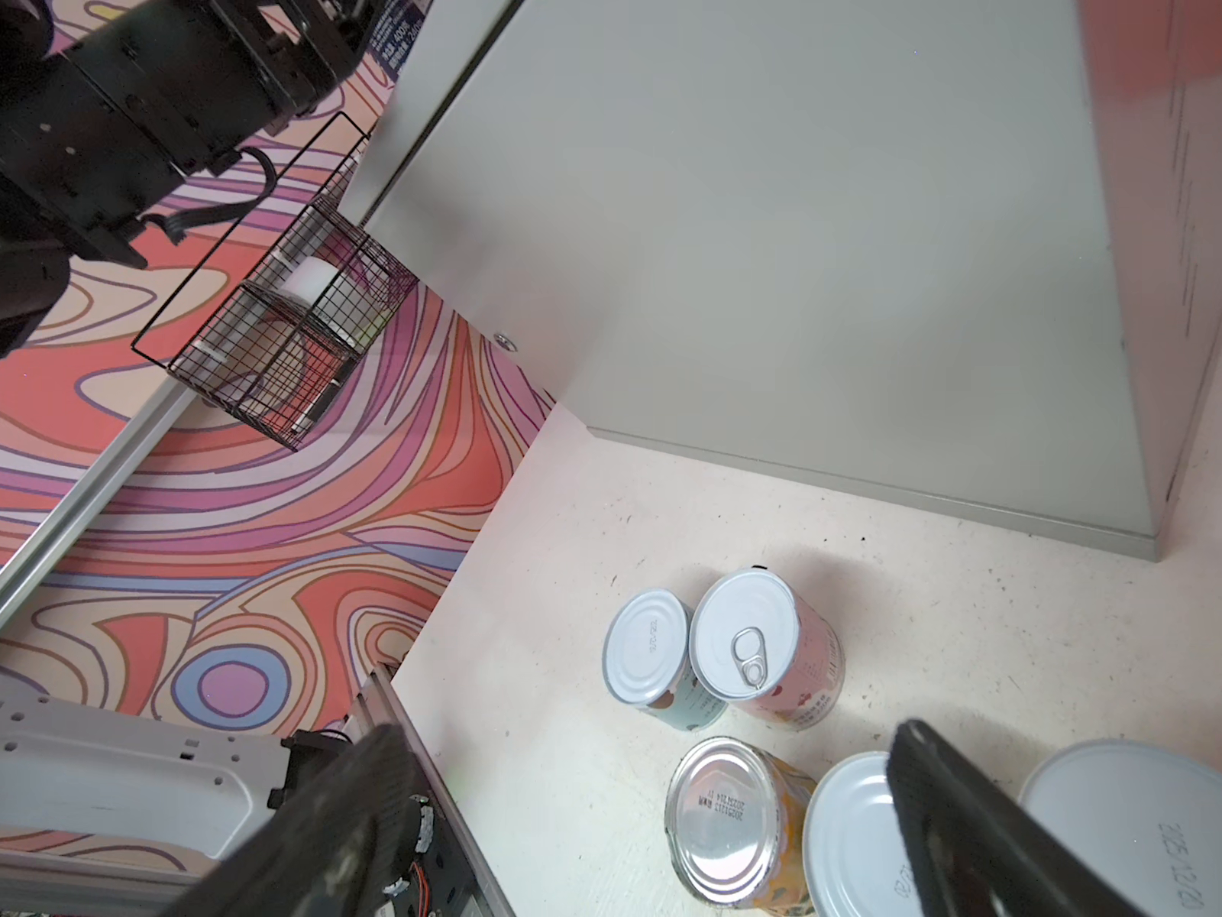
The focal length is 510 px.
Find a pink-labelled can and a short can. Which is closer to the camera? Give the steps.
Pink-labelled can: pixel (766, 654), depth: about 29.0 cm
Short can: pixel (735, 794), depth: about 24.7 cm
Compare the depths: 24.7 < 29.0
Closer: short can
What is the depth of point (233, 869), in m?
0.062
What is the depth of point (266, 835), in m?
0.067
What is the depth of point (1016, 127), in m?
0.132
